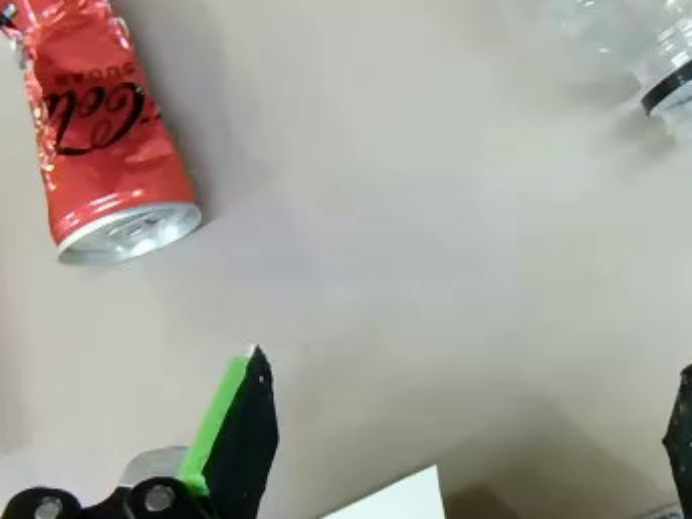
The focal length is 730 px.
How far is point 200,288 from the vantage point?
0.265 metres

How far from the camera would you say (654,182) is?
0.736 ft

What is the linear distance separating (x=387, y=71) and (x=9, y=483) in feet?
0.776

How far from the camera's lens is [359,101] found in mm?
250

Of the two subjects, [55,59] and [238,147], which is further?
[238,147]

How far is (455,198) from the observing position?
0.793ft

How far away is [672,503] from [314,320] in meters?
0.140

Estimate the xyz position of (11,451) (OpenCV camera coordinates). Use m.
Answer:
(-0.147, 0.085, 0.289)

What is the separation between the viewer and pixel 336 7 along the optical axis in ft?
0.830

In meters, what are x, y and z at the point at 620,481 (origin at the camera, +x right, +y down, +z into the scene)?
(0.091, 0.077, 0.227)

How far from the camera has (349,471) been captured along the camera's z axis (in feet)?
0.822

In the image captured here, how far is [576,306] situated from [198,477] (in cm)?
15.7

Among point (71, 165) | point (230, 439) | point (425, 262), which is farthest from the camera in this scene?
point (425, 262)

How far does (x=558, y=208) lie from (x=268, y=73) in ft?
0.375

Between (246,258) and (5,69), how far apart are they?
0.146 meters

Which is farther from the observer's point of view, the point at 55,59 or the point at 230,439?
the point at 55,59

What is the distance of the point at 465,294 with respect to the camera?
0.789ft

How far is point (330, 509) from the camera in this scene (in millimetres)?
252

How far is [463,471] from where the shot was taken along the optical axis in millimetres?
240

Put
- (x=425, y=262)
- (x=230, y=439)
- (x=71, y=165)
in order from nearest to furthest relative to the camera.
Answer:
(x=230, y=439) < (x=71, y=165) < (x=425, y=262)

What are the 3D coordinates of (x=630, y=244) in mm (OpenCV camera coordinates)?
(93, -4, 227)

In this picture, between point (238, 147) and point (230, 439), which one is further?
point (238, 147)

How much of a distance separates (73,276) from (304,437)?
0.368 feet
